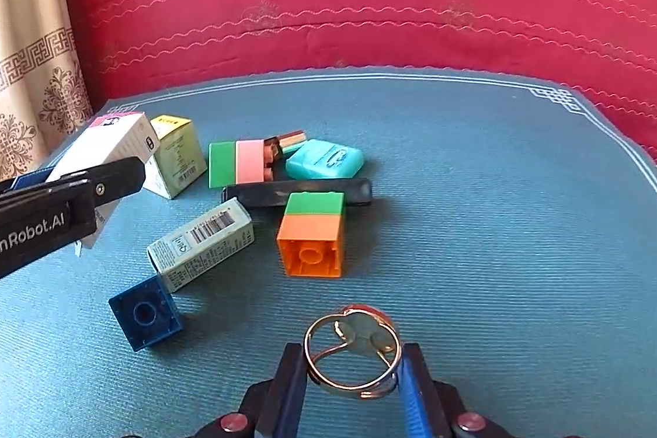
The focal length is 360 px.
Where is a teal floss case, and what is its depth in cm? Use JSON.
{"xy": [320, 159], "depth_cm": 25.2}
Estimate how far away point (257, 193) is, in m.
0.218
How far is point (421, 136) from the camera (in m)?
0.308
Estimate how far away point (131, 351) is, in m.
0.170
